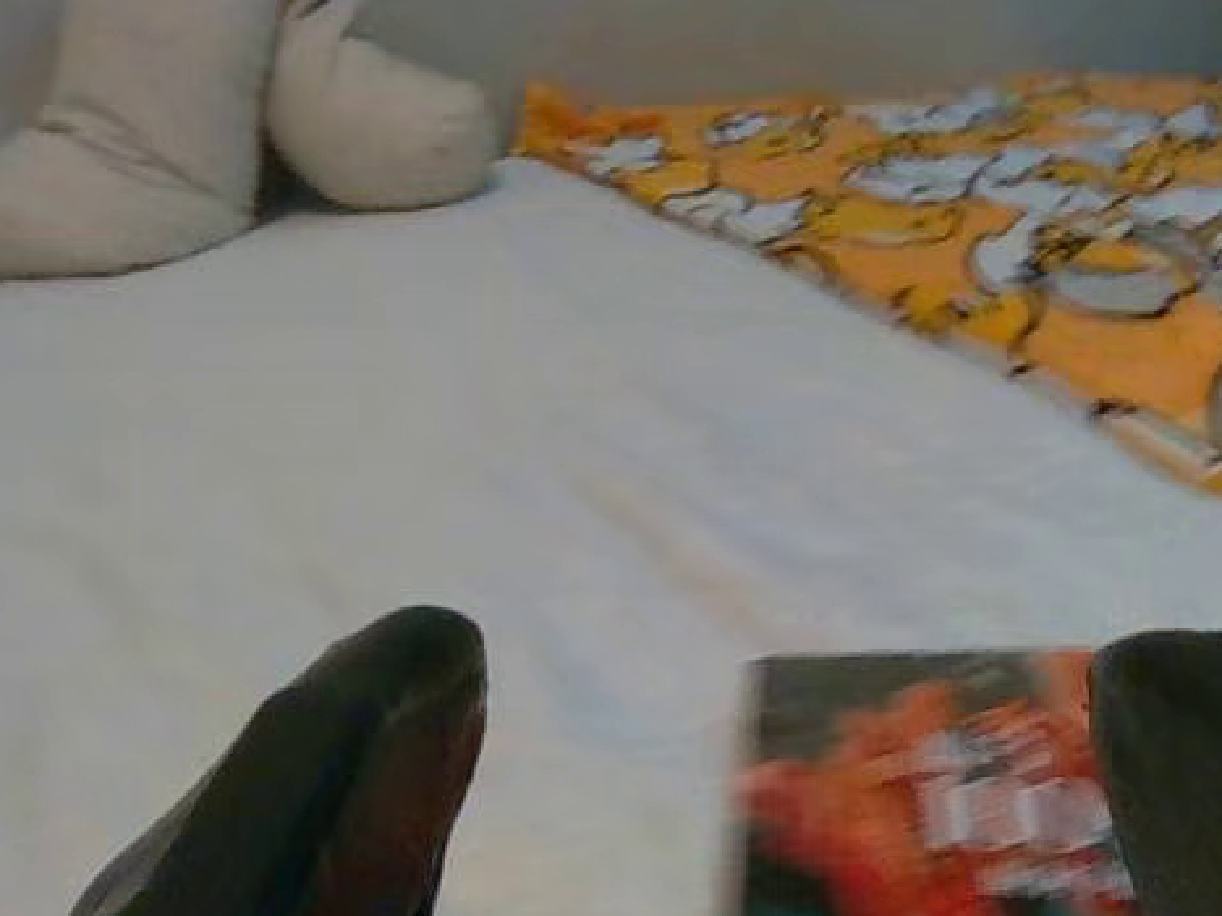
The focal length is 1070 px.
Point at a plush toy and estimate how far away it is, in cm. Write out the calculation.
Position in the image: (197, 40)
Endpoints: (45, 107), (485, 107)
Span in pixels = 485 - 45 = 440 px
Physical span ~ 35.4 cm
Distance from the camera = focal length * physical span / span in pixels = 1070 * 35.4 / 440 = 86.1 cm
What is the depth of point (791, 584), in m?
0.415
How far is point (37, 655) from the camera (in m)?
0.403
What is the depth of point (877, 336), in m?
0.628
